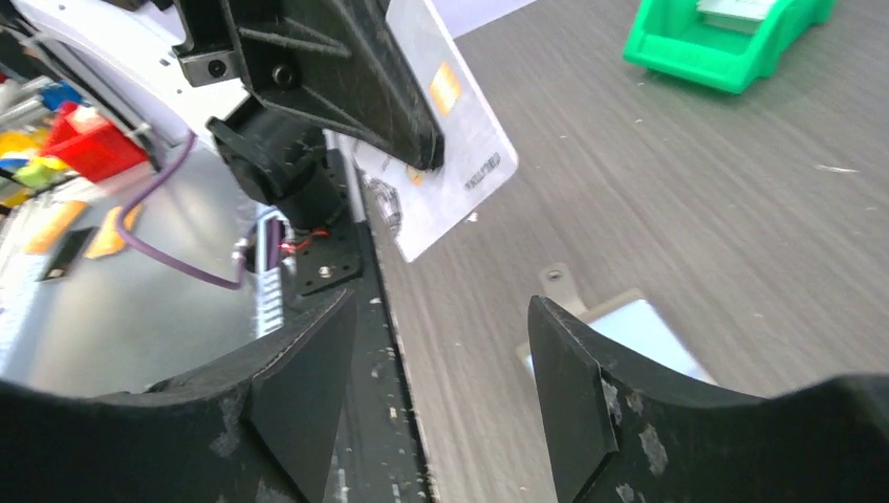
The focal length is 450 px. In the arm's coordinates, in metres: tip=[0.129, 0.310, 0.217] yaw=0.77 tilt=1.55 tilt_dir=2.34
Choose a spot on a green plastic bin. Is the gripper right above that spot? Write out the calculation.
Green plastic bin: pixel (717, 57)
Spot straight below the gripper: (528, 458)
Offset right in the picture ≈ 0.210 m
Offset up in the picture ≈ 0.302 m
Picture right, in the arm's axes = (cos(yaw), sin(yaw)) = (cos(0.77), sin(0.77)) = (0.718, 0.696)
Picture up, in the arm's axes = (-sin(yaw), cos(yaw)) = (-0.696, 0.718)
Move = offset right · picture right + offset up · picture up = 0.210 · (0.718, 0.696) + 0.302 · (-0.696, 0.718) = (-0.059, 0.363) m
Goal = tip + move = (0.129, 0.310) + (-0.059, 0.363) = (0.070, 0.673) m
Length of the move = √((-0.059)² + 0.363²) = 0.368 m
Lined up (within 0.02 m)? 0.368 ≥ 0.02, so no
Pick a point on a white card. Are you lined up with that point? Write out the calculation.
White card: pixel (424, 199)
Spot straight below the gripper: (528, 458)
Offset right in the picture ≈ 0.007 m, after correcting for the viewing angle (in raw pixels, the point is left of the landing spot)
Offset up in the picture ≈ 0.014 m
Picture right, in the arm's axes = (cos(yaw), sin(yaw)) = (cos(0.77), sin(0.77)) = (0.718, 0.696)
Picture up, in the arm's axes = (-sin(yaw), cos(yaw)) = (-0.696, 0.718)
Move = offset right · picture right + offset up · picture up = 0.007 · (0.718, 0.696) + 0.014 · (-0.696, 0.718) = (-0.005, 0.015) m
Goal = tip + move = (0.129, 0.310) + (-0.005, 0.015) = (0.124, 0.325) m
Length of the move = √((-0.005)² + 0.015²) = 0.016 m
Lined up (within 0.02 m)? 0.016 < 0.02, so yes
